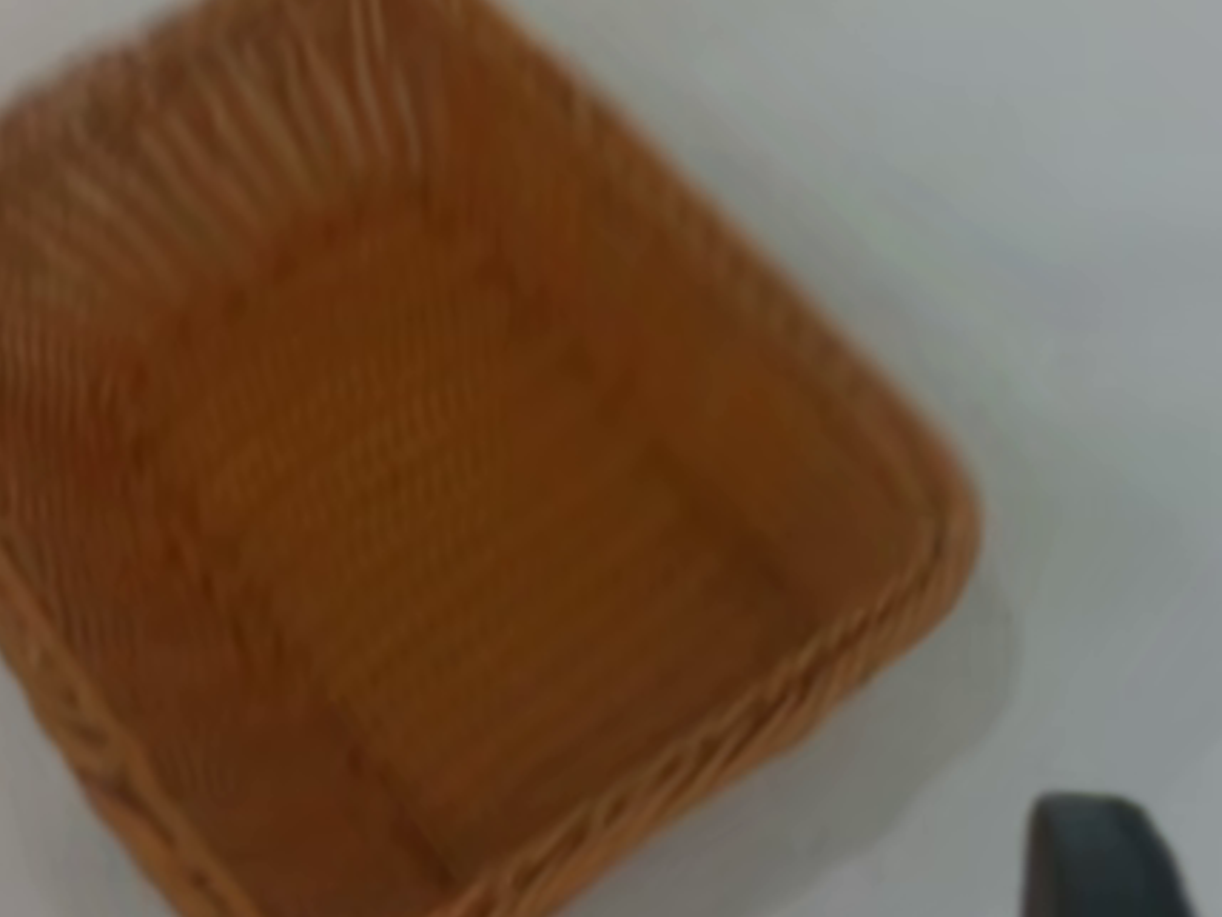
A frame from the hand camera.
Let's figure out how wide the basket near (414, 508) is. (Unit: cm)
approximately 19.7 cm
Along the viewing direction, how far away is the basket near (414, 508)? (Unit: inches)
approximately 19.5 in
